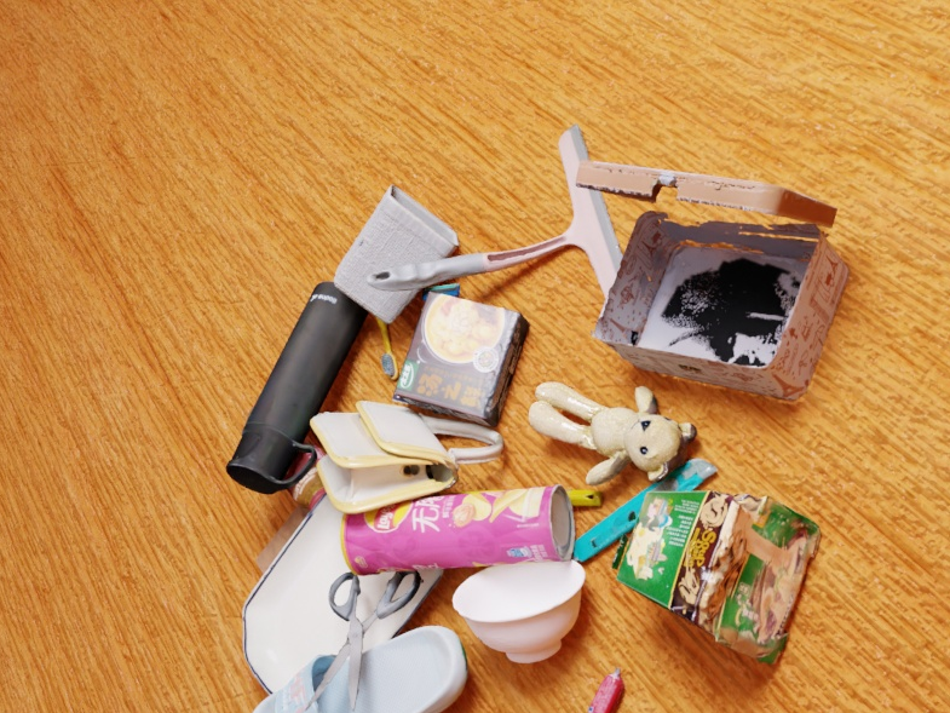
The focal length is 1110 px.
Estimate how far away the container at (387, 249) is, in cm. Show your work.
Edge pixels: (428, 210), (357, 303)
Actual size parallel to the image plane ≈ 12.6 cm
Size in the image = √((428 − 357)² + (303 − 210)²) = 117 px
Distance from the camera = focal length × actual size / size in the image = 1110 × 12.6 / 117 = 119.5 cm
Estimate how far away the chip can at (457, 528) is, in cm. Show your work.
Edge pixels: (341, 539), (574, 521)
Actual size parallel to the image plane ≈ 21.6 cm
Size in the image = √((574 − 341)² + (539 − 521)²) = 234 px
Distance from the camera = focal length × actual size / size in the image = 1110 × 21.6 / 234 = 102.5 cm
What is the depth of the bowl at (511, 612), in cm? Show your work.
Edge pixels: (452, 604), (580, 604)
Actual size parallel to the image plane ≈ 11.3 cm
Size in the image = 580 − 452 = 128 px
Distance from the camera = focal length × actual size / size in the image = 1110 × 11.3 / 128 = 98.0 cm
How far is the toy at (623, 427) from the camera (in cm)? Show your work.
Edge pixels: (530, 425), (696, 433)
Actual size parallel to the image plane ≈ 14.8 cm
Size in the image = √((696 − 530)² + (433 − 425)²) = 166 px
Distance from the camera = focal length × actual size / size in the image = 1110 × 14.8 / 166 = 99.0 cm
